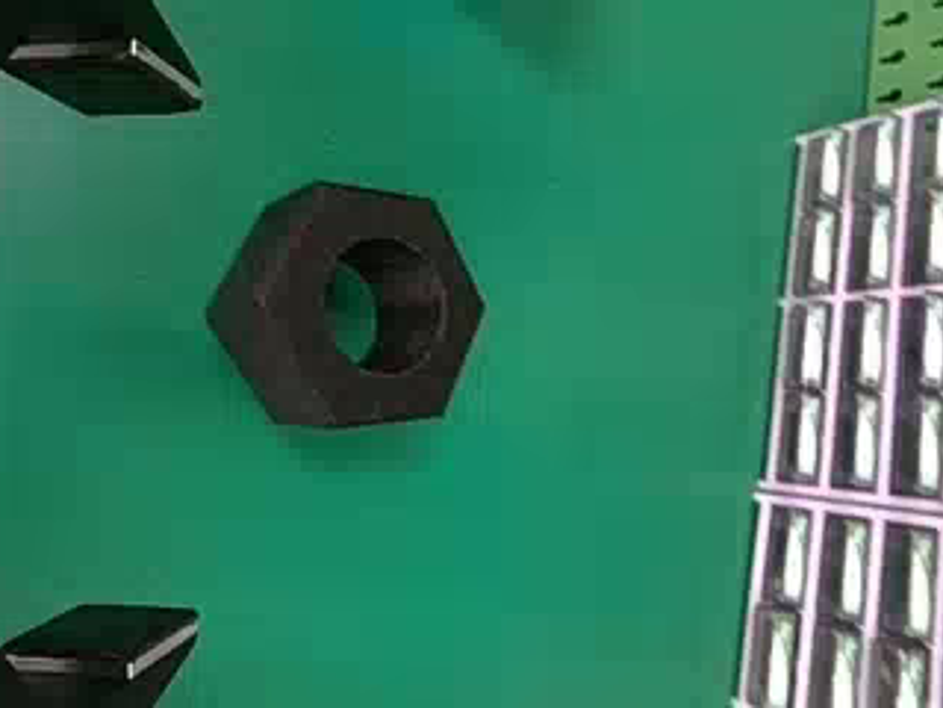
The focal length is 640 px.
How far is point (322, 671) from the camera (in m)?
0.264
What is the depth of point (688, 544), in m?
0.458
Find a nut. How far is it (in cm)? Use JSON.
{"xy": [266, 317], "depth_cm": 20.2}
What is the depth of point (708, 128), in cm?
48.1
